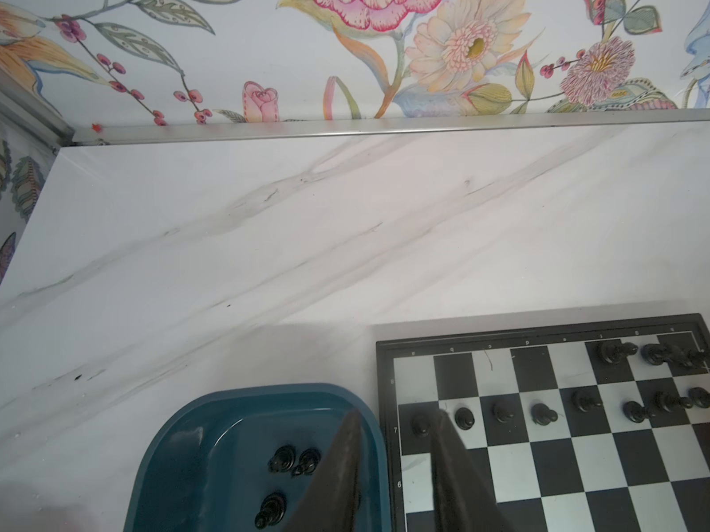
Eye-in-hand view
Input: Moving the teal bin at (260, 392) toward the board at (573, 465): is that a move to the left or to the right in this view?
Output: Right
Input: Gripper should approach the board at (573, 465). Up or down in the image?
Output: Down
